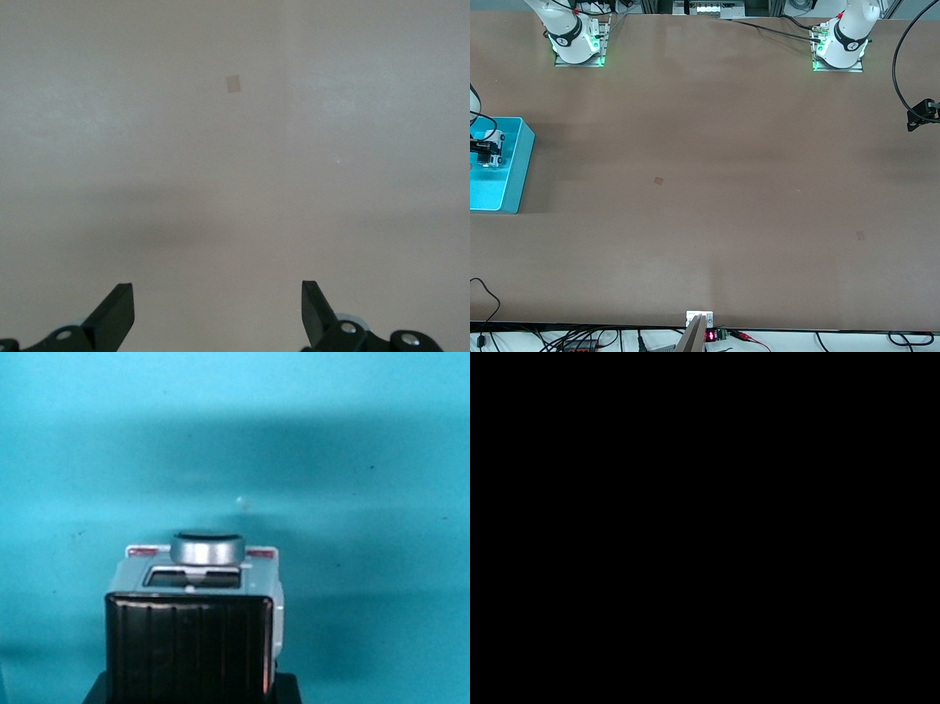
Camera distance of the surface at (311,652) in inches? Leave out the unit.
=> 8.6
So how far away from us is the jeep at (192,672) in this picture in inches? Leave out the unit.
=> 5.0
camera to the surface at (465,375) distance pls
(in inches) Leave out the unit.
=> 7.1
